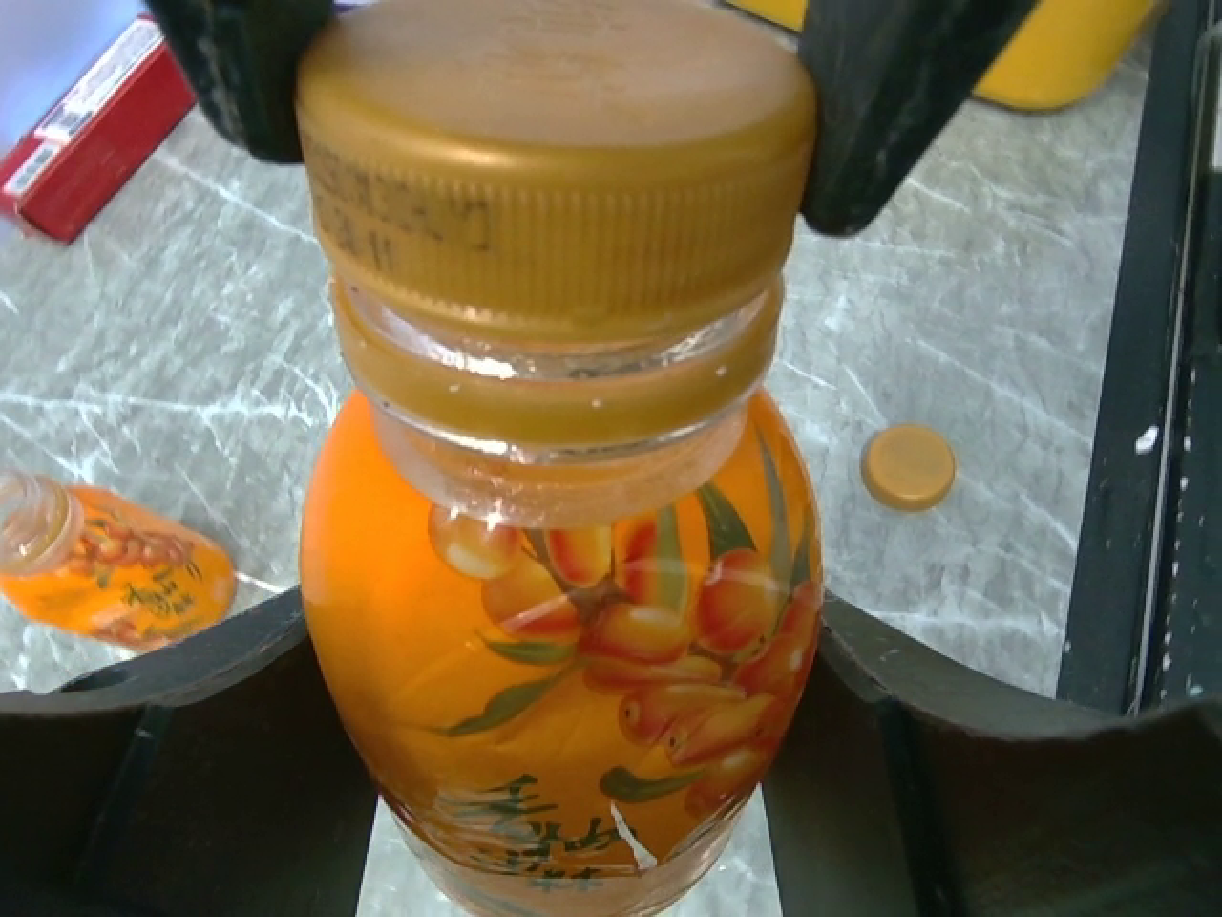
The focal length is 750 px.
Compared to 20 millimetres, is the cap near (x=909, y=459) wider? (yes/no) yes
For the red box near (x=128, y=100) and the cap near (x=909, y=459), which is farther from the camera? the red box
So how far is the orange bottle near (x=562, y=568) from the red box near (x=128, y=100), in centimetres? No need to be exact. 63 centimetres
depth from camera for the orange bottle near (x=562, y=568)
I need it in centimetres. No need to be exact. 6 centimetres
